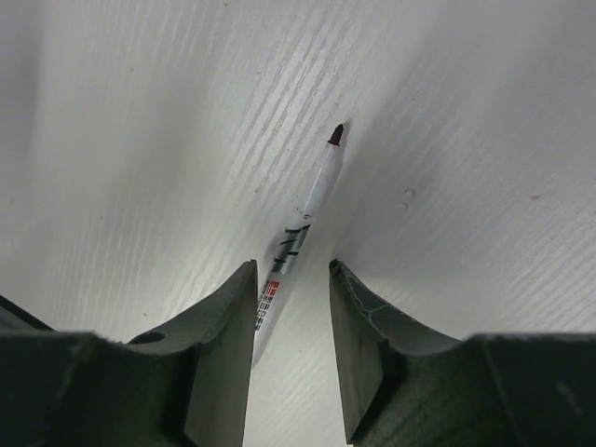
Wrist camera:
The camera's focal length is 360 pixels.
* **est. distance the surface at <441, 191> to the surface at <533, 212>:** 31 millimeters
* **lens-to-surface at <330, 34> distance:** 118 millimeters
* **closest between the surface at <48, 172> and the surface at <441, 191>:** the surface at <441, 191>
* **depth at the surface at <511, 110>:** 112 millimeters
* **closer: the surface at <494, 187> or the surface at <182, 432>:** the surface at <182, 432>
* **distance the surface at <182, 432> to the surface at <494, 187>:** 117 millimeters
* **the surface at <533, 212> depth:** 122 millimeters
